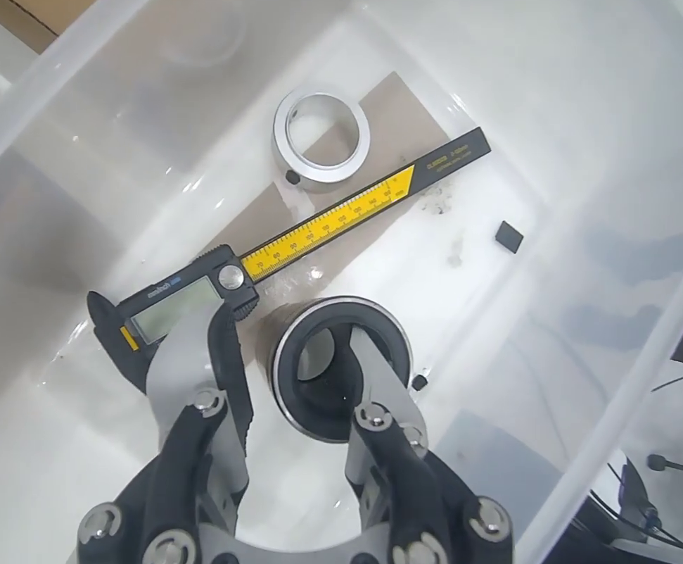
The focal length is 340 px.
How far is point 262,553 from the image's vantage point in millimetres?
53

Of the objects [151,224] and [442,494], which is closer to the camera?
[442,494]

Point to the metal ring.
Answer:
[320, 177]

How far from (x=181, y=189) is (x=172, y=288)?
52mm

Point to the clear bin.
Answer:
[27, 227]

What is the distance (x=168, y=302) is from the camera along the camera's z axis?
145 mm

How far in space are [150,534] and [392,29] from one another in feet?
0.834

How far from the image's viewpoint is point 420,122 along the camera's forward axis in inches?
8.33

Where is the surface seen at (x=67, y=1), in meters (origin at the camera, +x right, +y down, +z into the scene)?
(-0.136, -0.143, 0.158)

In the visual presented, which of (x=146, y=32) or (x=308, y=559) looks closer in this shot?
(x=308, y=559)

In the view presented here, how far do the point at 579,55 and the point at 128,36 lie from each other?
0.263 meters

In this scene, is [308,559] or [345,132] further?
[345,132]

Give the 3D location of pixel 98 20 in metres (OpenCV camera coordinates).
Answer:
(-0.056, -0.062, 0.076)

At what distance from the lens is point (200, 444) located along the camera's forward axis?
0.076 m

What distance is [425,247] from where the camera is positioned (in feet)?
0.679

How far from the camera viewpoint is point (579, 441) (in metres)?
0.118

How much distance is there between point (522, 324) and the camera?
0.718 feet

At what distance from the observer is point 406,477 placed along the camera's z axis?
2.89 inches

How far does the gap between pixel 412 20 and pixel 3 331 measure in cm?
25.5
